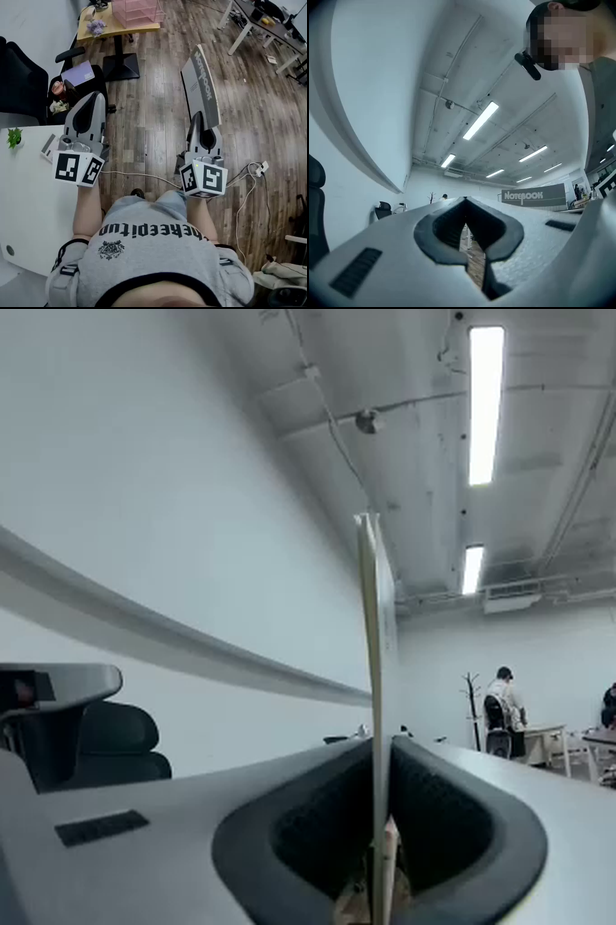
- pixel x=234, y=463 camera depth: 1.51 m
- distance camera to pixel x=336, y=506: 2.79 m
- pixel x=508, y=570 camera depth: 3.85 m
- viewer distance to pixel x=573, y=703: 3.18 m
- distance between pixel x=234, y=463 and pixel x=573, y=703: 5.79 m
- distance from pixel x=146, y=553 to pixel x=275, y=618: 0.89 m
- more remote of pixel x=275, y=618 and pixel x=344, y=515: pixel x=344, y=515
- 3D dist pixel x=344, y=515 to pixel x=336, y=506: 0.16 m
